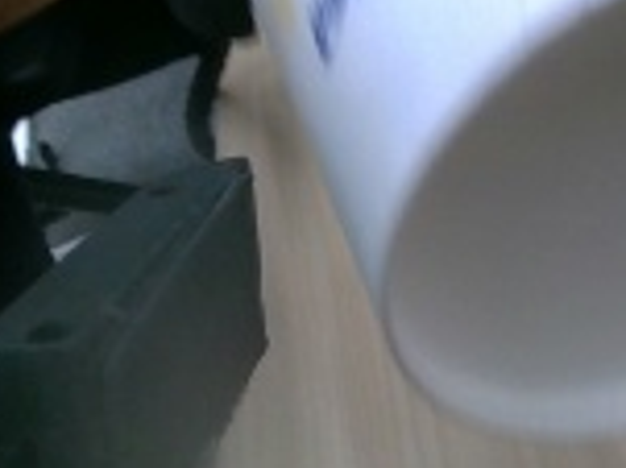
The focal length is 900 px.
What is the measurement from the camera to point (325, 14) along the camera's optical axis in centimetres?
6.2

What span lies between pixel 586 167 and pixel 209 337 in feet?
0.190

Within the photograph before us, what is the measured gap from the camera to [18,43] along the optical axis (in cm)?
41.3

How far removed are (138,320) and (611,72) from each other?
0.054 metres

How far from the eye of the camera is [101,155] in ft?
5.339

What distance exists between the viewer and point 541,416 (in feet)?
0.230

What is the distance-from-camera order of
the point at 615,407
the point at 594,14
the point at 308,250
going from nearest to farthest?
the point at 594,14 < the point at 615,407 < the point at 308,250

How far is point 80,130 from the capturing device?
5.624ft

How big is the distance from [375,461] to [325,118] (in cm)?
18.7

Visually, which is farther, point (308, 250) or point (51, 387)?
point (308, 250)

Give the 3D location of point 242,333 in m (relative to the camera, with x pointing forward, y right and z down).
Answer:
(0.116, -0.008, 0.012)

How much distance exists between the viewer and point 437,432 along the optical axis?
0.233 m

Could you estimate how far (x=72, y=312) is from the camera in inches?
3.53

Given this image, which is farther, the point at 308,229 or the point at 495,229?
the point at 308,229

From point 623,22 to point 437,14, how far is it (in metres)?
0.011

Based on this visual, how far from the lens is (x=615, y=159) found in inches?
2.30

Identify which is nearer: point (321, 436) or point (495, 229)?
point (495, 229)

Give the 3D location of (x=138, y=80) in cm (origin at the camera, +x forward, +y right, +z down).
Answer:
(173.8, -30.7, -28.4)

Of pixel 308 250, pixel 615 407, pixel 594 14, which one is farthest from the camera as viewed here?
pixel 308 250

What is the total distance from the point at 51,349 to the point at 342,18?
0.134ft

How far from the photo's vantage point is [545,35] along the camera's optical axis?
4.7cm

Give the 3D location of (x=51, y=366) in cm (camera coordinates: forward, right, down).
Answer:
(8.4, -2.1, 1.1)

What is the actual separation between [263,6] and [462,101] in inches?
1.21
